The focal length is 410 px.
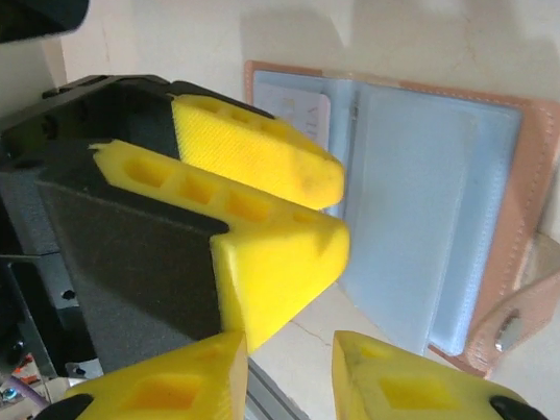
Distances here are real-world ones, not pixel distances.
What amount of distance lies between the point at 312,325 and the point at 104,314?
165 mm

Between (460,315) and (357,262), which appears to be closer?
(460,315)

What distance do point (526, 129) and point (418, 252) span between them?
0.06 meters

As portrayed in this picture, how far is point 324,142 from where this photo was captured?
0.610ft

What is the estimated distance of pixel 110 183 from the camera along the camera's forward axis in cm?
8.5

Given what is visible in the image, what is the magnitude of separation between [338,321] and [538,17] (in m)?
0.16

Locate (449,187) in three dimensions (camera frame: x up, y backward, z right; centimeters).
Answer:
(0.8, -14.0, 5.9)

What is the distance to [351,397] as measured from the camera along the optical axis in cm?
7.0

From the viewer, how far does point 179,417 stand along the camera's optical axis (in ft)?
0.19

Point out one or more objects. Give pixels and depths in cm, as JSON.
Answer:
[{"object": "card holder", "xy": [537, 164], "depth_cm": 11.9}, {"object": "pinkish card", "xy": [299, 114], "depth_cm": 19.6}]

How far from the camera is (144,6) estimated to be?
0.33 m

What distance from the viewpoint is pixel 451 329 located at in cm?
15.4

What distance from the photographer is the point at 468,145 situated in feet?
0.43

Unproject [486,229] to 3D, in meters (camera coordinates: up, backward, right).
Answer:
(-0.007, -0.134, 0.068)

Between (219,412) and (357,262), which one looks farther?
(357,262)

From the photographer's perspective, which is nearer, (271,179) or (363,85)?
(271,179)

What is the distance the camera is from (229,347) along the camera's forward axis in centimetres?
8.1

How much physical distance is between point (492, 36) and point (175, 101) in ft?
0.34
